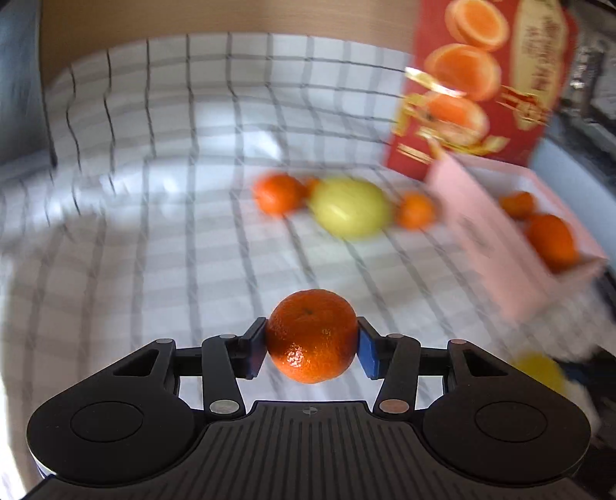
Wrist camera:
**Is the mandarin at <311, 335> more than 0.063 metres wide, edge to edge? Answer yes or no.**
No

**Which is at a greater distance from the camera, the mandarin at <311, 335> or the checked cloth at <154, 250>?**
The checked cloth

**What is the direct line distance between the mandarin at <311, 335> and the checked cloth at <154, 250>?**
0.181 metres

